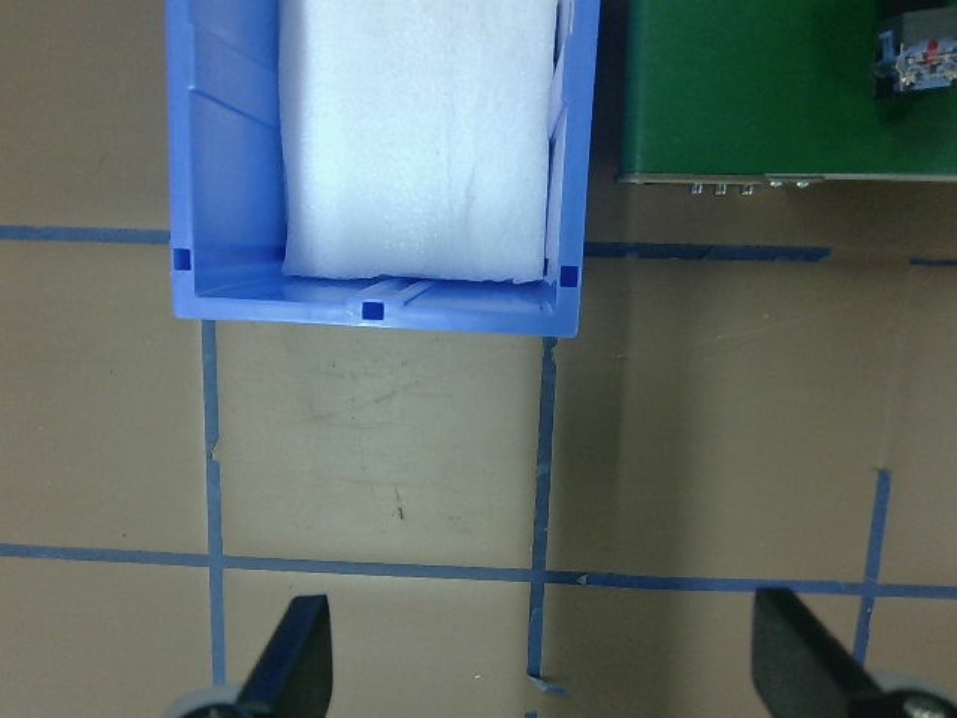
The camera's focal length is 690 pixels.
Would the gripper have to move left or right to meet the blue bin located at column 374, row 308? Left
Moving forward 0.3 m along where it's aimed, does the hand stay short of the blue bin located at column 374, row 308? No
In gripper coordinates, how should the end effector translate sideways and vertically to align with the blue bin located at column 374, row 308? Left 0.066 m, up 0.063 m
